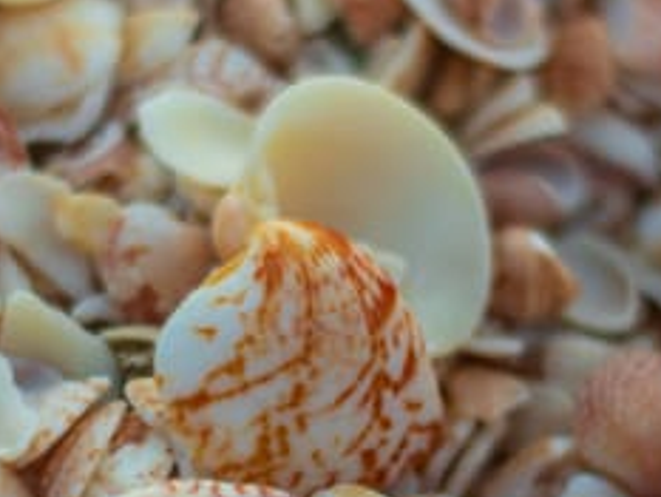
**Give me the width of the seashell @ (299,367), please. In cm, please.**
Something like 1.6 cm.

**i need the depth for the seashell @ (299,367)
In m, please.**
0.174 m.

